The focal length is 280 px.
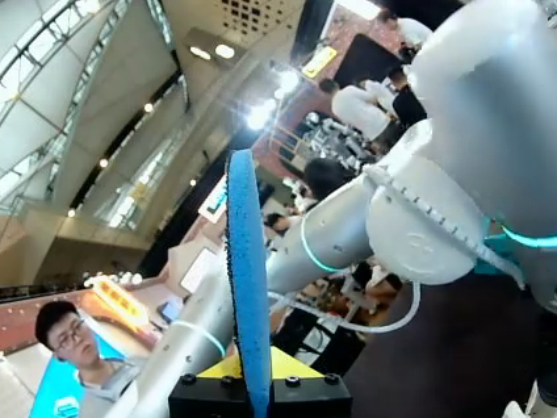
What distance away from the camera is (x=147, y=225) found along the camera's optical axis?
6590 millimetres

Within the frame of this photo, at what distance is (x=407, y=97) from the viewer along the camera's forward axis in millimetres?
2199

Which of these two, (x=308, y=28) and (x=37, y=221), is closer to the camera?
(x=37, y=221)

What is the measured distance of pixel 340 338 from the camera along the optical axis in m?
1.36

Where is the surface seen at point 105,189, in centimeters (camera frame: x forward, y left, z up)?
(528.5, 379.3, 53.9)

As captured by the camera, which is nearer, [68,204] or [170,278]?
[68,204]

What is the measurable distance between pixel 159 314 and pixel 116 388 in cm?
521.5

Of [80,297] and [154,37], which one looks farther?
[154,37]

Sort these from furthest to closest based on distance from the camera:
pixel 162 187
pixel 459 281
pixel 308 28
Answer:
pixel 162 187 > pixel 308 28 > pixel 459 281

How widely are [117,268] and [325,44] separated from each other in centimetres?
749.4

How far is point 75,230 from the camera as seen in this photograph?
475.5 cm

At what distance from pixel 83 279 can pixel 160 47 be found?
5.43 metres

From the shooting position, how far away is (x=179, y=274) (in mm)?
6446

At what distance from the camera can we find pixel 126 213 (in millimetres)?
6012

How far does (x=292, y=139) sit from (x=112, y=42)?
173.80 inches

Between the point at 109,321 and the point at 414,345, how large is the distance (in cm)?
487.6

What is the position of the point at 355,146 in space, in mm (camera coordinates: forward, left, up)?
(4370, -1259, 1045)

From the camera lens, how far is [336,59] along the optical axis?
5.63 meters

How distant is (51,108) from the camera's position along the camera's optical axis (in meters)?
3.37

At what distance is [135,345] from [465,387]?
4.75m

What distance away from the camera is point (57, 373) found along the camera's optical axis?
3.123ft

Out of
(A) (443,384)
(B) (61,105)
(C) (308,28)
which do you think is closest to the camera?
(A) (443,384)

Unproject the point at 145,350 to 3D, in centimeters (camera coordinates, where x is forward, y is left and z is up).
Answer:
(376.9, 221.5, -229.4)
